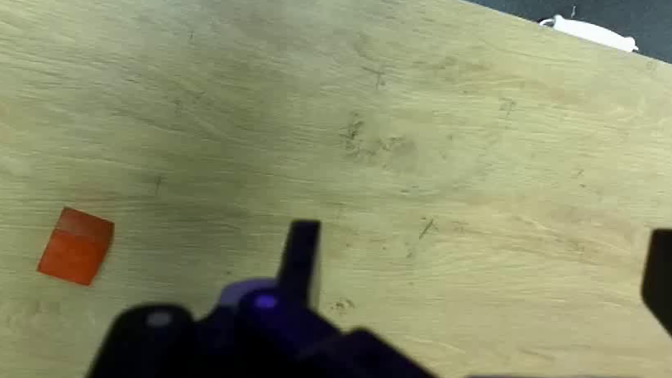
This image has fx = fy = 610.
- How far away from the viewer does the spot at pixel (193,86) sit?
- 46.2 centimeters
- The spot at pixel (609,260) or the spot at pixel (129,94), farther from camera?
- the spot at pixel (609,260)
- Quick check: how far is the spot at pixel (609,260) from the spot at pixel (393,208)?
- 25.3 centimeters
- How much distance separates the camera from the spot at pixel (494,275)?
- 59.1 centimeters
- need distance the spot at pixel (494,275) to the spot at pixel (193,86)
- 33.5 centimeters
- what depth is the spot at pixel (214,51) at
- 45.8 centimeters
